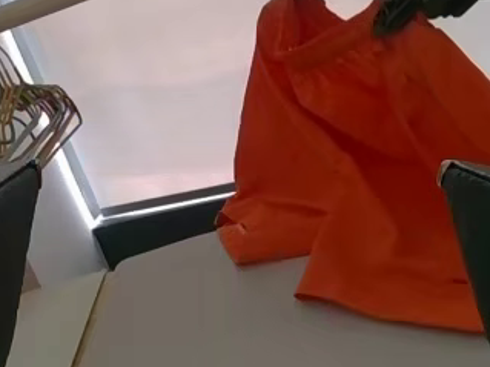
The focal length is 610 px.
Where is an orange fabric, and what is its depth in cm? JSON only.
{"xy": [355, 117], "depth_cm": 59.7}
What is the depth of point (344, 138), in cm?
61.1
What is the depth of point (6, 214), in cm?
8.8
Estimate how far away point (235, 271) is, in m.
0.59
